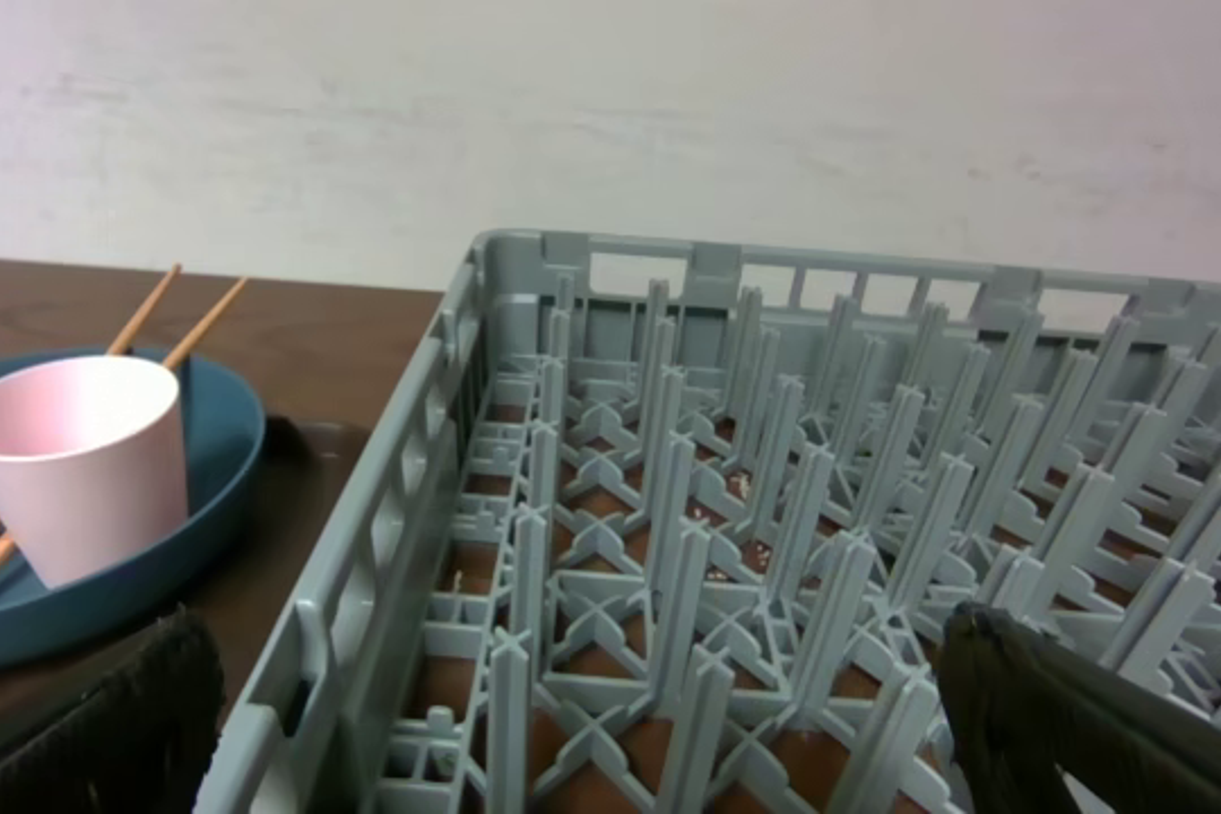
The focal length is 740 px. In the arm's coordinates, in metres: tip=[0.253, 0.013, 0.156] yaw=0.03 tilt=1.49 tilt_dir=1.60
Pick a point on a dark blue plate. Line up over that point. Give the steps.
Dark blue plate: at (23, 620)
Spot straight below the gripper: below the image
Offset right in the image ≈ -0.183 m
Offset up in the image ≈ 0.115 m
Image right, in the arm's axes = (cos(yaw), sin(yaw)) = (cos(0.03), sin(0.03)) = (1.000, 0.030)
Image up, in the arm's axes = (-sin(yaw), cos(yaw)) = (-0.030, 1.000)
Move = offset right × image right + offset up × image up = -0.183 × (1.000, 0.030) + 0.115 × (-0.030, 1.000) = (-0.186, 0.110) m
Goal = tip + move = (0.253, 0.013) + (-0.186, 0.110) = (0.067, 0.123) m
Length of the move = √((-0.186)² + 0.110²) = 0.216 m
Lined up already (within 0.02 m)? 0.216 ≥ 0.02, so no
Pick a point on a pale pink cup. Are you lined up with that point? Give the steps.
Pale pink cup: at (64, 433)
Spot straight below the gripper: below the image
Offset right in the image ≈ -0.207 m
Offset up in the image ≈ 0.191 m
Image right, in the arm's axes = (cos(yaw), sin(yaw)) = (cos(0.03), sin(0.03)) = (1.000, 0.030)
Image up, in the arm's axes = (-sin(yaw), cos(yaw)) = (-0.030, 1.000)
Move = offset right × image right + offset up × image up = -0.207 × (1.000, 0.030) + 0.191 × (-0.030, 1.000) = (-0.213, 0.185) m
Goal = tip + move = (0.253, 0.013) + (-0.213, 0.185) = (0.040, 0.198) m
Length of the move = √((-0.213)² + 0.185²) = 0.282 m
Lined up (within 0.02 m)? 0.282 ≥ 0.02, so no
